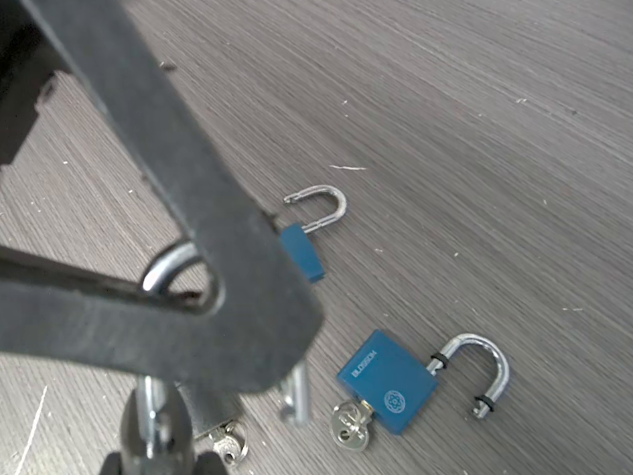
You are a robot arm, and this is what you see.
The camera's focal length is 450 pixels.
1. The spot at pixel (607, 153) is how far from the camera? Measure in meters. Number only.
0.357
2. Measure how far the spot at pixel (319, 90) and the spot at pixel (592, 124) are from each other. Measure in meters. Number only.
0.173
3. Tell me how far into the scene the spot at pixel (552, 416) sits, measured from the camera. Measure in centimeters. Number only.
28.1
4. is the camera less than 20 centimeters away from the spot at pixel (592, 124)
No.
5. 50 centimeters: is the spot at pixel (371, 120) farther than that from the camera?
No.
